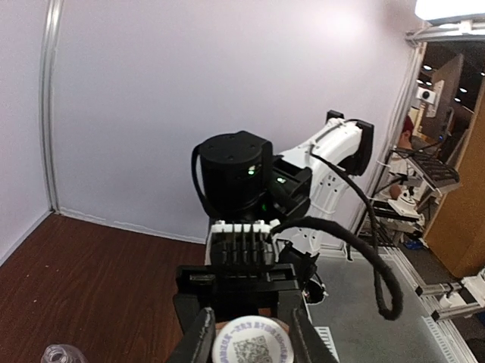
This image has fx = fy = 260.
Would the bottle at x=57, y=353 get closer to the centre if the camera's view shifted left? Yes.
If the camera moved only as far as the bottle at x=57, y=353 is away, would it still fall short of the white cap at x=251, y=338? No.
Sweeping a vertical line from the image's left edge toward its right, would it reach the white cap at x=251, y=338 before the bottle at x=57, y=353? No.
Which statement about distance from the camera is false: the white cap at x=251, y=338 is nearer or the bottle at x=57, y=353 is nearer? The bottle is nearer.
